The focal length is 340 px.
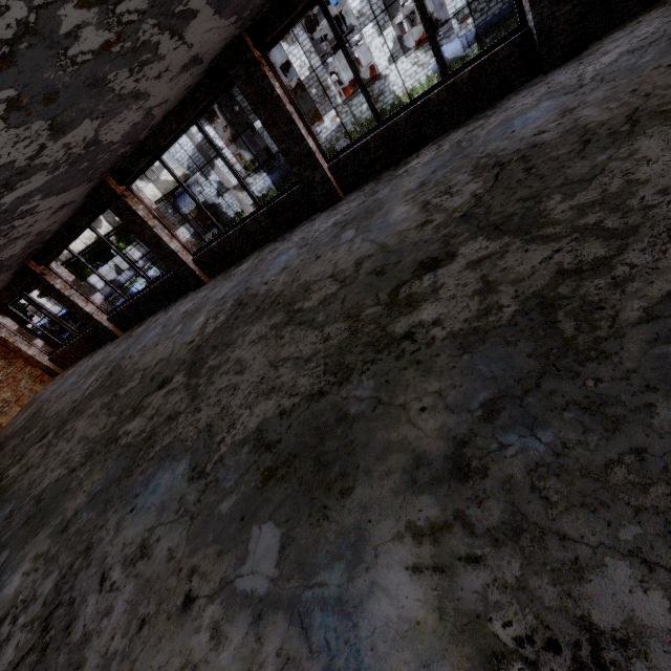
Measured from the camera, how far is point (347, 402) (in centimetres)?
261

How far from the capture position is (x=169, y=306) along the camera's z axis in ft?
32.9

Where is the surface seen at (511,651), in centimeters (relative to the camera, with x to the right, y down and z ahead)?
(63, 113, 120)

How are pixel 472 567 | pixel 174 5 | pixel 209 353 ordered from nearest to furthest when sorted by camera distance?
pixel 472 567, pixel 174 5, pixel 209 353

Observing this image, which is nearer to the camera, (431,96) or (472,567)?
(472,567)

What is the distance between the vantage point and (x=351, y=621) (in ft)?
5.07

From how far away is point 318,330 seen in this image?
370cm

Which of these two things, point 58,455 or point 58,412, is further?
point 58,412

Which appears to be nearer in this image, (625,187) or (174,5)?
(625,187)

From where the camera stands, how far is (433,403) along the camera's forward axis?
84.4 inches

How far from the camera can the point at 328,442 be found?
2.42 m

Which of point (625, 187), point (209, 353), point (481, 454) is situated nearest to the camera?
point (481, 454)

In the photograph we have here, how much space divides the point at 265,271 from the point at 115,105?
3245 mm

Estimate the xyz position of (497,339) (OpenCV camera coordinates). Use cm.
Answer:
(107, 2, 221)

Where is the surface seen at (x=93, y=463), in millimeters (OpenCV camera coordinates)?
(-3365, 1788, 4672)

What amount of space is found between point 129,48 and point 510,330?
4.78 m

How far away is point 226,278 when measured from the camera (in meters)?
8.26

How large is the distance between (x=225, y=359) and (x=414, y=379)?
3.06 meters

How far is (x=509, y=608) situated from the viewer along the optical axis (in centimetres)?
128

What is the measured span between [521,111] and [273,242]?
543cm

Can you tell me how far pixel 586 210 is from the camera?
2.61 meters

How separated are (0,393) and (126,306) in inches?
256

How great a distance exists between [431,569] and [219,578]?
1.41 meters
